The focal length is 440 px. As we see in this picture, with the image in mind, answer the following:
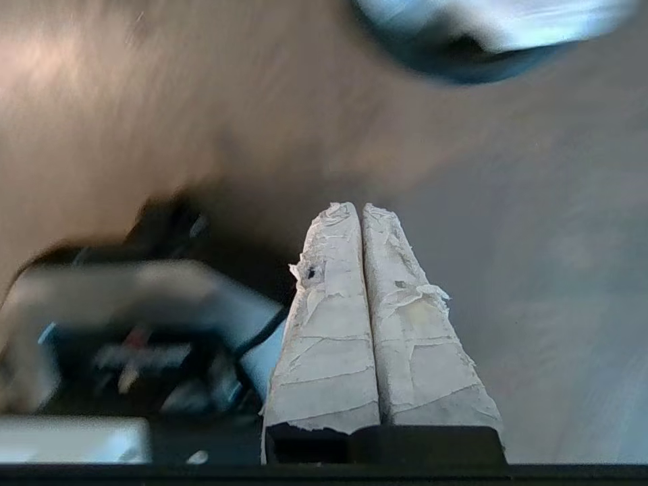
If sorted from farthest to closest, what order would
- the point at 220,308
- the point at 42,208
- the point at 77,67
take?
the point at 42,208 → the point at 77,67 → the point at 220,308

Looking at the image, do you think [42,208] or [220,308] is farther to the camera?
[42,208]

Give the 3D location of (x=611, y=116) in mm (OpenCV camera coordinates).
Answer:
(421, -186, 639)

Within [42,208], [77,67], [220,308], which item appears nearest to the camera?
[220,308]

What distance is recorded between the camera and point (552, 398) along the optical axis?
93.7 cm

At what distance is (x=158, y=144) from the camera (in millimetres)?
723

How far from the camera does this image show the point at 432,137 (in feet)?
2.212

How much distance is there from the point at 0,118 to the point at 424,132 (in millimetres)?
708

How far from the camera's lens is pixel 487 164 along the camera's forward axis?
2.259ft

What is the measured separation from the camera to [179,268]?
528 millimetres

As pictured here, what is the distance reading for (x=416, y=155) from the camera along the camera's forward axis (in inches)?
27.23

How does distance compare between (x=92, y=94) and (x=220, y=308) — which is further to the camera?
(x=92, y=94)

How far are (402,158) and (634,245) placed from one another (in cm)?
43.0

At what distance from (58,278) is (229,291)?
0.222 m

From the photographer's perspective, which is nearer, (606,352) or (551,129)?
(551,129)

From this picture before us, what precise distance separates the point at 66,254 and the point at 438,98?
565 mm

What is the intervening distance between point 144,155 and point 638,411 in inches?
44.37

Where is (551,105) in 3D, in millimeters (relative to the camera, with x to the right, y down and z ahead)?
(331, -200, 637)

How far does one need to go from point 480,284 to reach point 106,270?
2.040ft

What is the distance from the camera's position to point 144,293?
553mm

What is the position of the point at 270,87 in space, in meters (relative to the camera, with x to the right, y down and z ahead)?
(-0.082, -0.235, 0.659)

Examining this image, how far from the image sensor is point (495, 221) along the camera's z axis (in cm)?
73.8

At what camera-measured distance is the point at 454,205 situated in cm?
73.0
